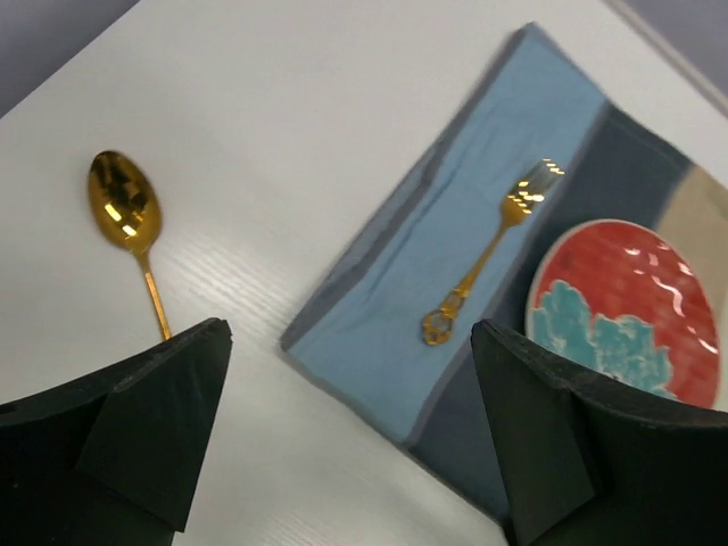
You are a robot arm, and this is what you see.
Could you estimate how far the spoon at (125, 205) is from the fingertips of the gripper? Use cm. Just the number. 21.3
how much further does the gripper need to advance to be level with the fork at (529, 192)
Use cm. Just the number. 23.0
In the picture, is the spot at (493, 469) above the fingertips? no
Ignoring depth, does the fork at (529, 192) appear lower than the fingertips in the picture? no
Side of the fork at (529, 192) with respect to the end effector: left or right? right
